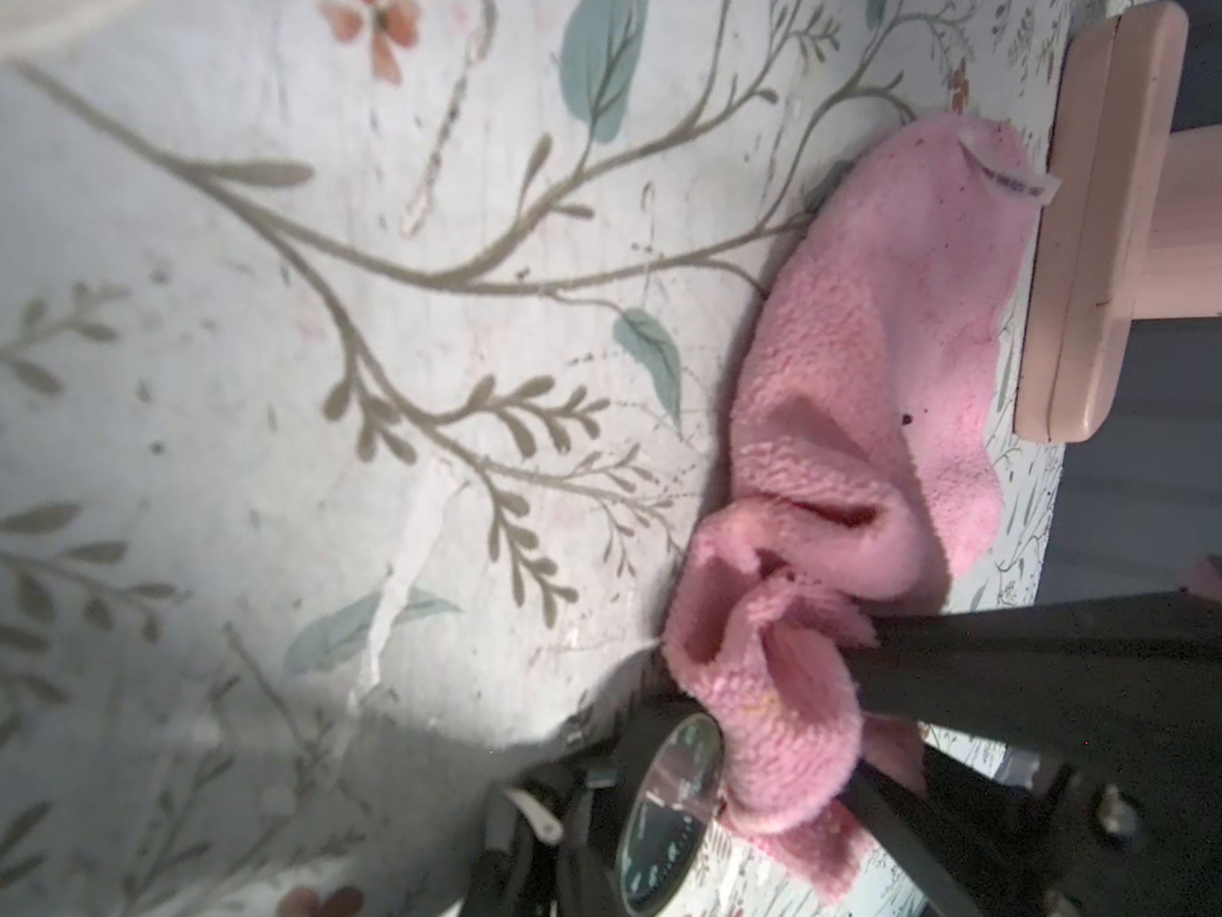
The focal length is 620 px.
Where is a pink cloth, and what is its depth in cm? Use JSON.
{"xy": [861, 512], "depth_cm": 12.4}
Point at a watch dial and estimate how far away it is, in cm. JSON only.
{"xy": [672, 814], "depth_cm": 11.7}
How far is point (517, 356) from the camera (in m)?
0.087
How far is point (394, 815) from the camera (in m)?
0.087
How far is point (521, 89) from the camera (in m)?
0.079
